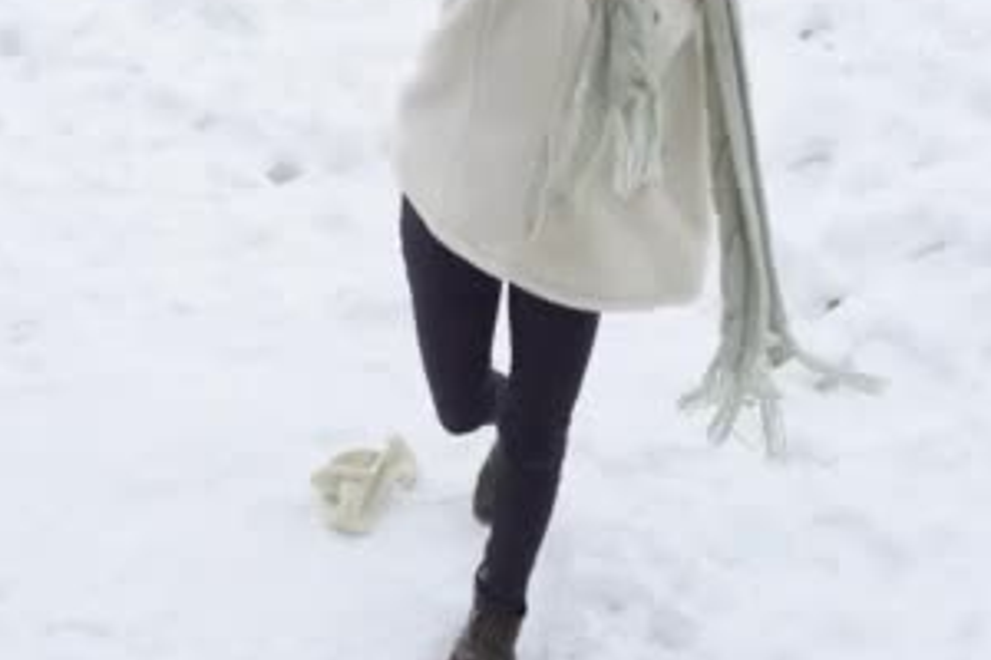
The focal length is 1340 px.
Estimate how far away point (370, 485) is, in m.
2.922
